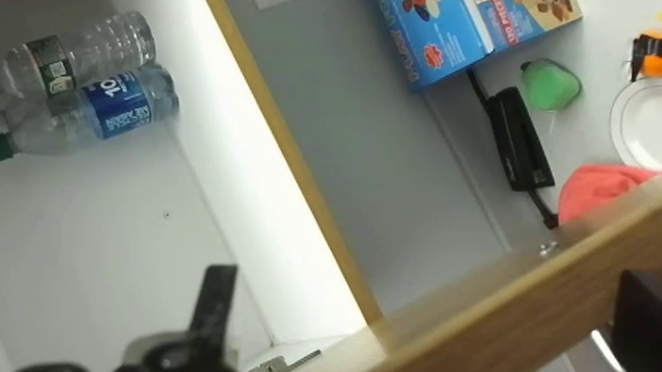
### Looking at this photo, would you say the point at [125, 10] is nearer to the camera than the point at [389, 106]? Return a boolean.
True

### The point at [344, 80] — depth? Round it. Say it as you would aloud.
Forty-three inches

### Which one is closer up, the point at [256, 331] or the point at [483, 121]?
The point at [256, 331]

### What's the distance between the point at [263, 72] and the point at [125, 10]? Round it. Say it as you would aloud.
Ten inches

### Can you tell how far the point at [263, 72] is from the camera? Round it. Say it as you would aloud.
Forty-one inches

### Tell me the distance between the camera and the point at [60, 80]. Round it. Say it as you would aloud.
Thirty inches

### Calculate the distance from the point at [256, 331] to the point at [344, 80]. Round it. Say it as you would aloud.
Sixteen inches

